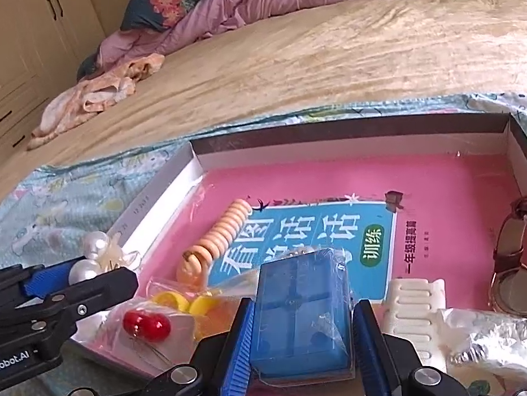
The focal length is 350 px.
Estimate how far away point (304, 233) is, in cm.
23.5
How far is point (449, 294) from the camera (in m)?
0.173
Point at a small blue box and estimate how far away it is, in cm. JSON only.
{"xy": [303, 333], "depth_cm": 10.6}
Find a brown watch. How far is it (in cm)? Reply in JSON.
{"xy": [516, 290], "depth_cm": 15.4}
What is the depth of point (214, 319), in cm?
16.2
